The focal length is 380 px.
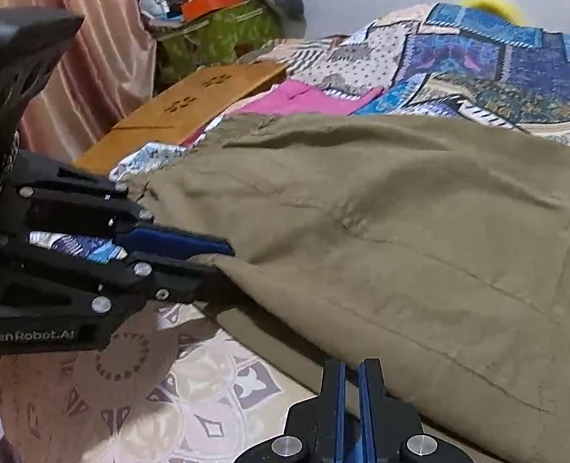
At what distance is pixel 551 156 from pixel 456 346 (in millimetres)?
248

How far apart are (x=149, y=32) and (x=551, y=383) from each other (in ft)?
6.759

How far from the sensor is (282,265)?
0.189 m

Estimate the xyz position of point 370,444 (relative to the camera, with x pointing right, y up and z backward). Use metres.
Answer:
(0.019, -0.049, -0.076)

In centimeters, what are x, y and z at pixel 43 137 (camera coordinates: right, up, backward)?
(-106.6, 43.5, -139.0)

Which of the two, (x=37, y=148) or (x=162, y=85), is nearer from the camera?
(x=37, y=148)

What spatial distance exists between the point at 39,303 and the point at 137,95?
1861 mm

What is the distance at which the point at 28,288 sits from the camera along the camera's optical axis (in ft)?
0.360

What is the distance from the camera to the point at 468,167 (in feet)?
0.763

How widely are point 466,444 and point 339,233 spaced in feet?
0.398

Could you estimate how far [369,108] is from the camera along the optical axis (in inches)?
18.37

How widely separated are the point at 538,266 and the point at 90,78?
6.198ft

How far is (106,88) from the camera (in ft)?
5.282

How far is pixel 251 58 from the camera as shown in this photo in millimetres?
1142

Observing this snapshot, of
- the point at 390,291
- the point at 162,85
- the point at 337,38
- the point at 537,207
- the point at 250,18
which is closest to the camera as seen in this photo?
the point at 390,291

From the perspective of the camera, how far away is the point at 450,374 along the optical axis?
0.135m

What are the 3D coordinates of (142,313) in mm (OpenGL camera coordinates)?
(-76, -40, -187)

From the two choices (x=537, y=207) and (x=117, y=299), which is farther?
(x=537, y=207)

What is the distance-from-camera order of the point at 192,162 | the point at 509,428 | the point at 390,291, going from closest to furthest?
the point at 509,428 → the point at 390,291 → the point at 192,162

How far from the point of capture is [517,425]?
0.118 metres

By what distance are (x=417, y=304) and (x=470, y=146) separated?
193mm

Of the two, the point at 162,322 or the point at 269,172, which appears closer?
the point at 162,322

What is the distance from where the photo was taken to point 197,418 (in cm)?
13.4
